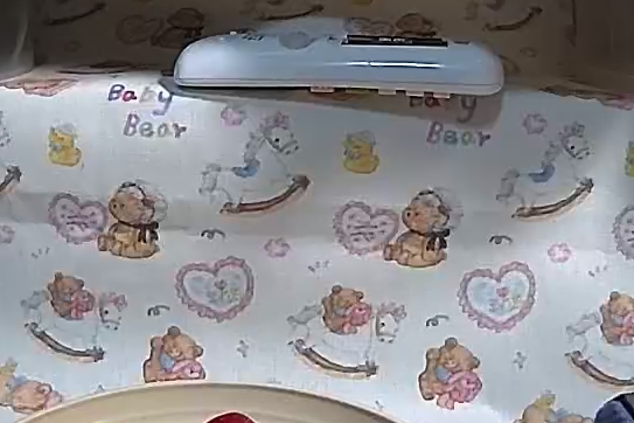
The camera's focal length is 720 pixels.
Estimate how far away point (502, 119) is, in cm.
30.1
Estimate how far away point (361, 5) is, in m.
0.411
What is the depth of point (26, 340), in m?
0.334
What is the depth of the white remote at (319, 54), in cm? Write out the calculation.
Real size ~ 13.5 cm
Opposite edges: (180, 51), (500, 59)
Apparent size = sqrt((500 - 180)**2 + (59 - 51)**2) = 320 px
Distance from the camera = focal length * real size / apparent size = 720 * 13.5 / 320 = 30.4 cm
